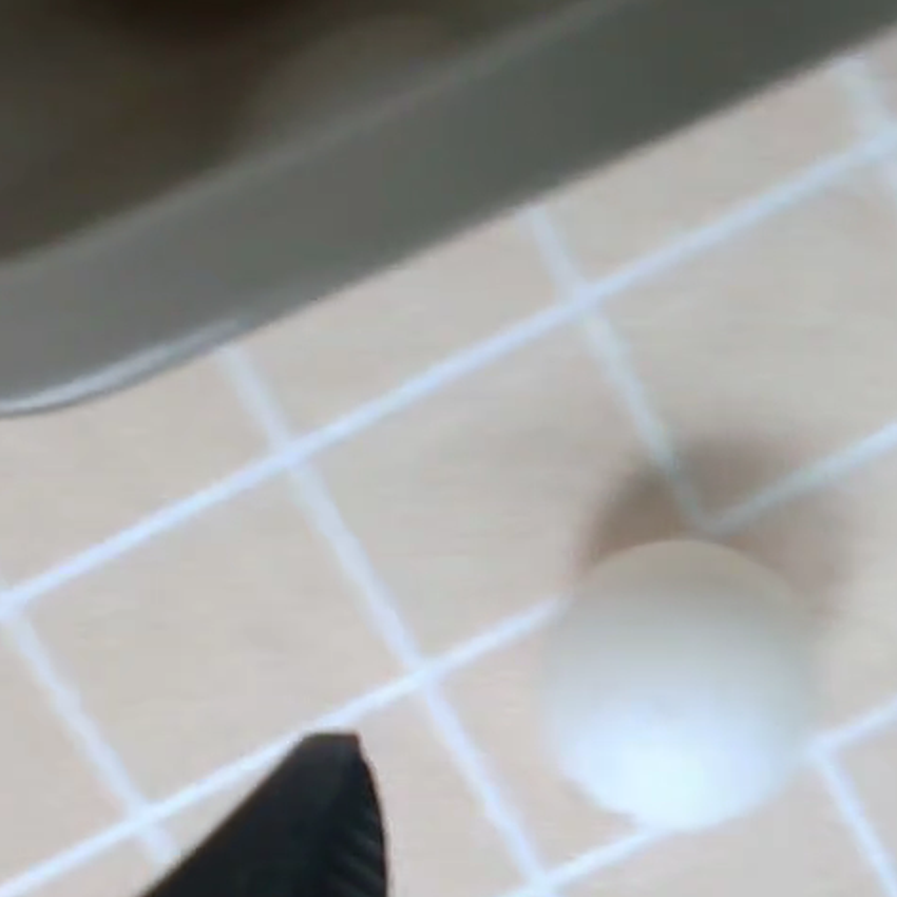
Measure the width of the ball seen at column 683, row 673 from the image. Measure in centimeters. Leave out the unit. 3.7
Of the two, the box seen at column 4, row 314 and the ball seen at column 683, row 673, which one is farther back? ball
